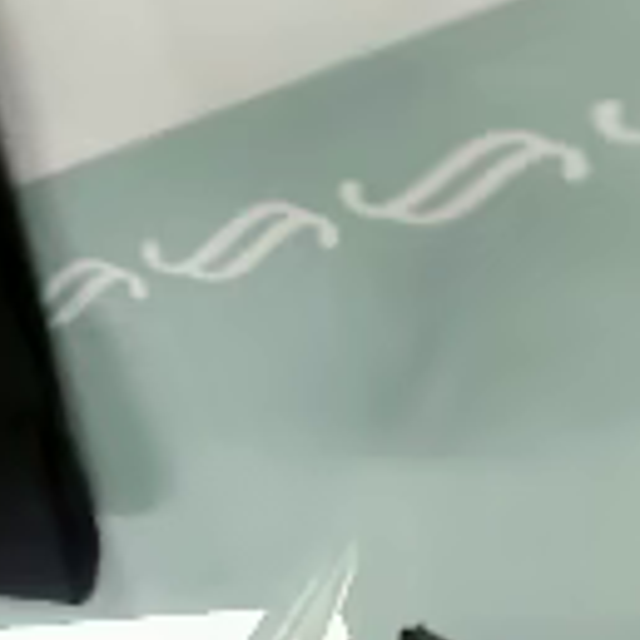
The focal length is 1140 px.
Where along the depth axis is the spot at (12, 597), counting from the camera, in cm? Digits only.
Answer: 25.1
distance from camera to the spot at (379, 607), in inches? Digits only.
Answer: 8.2
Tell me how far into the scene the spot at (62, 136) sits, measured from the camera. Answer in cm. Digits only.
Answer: 19.3
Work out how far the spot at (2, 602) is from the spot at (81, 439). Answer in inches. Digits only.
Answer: 2.4
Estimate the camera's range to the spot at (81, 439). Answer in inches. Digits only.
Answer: 8.7
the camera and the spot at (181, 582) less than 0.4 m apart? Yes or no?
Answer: Yes
